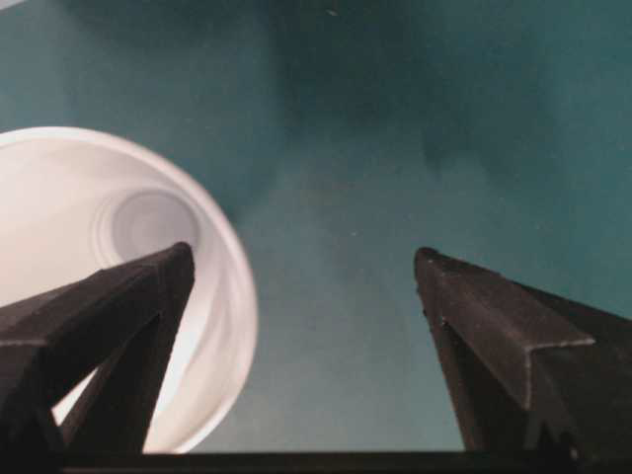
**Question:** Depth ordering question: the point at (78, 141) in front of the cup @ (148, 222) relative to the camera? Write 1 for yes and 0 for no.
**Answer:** 1

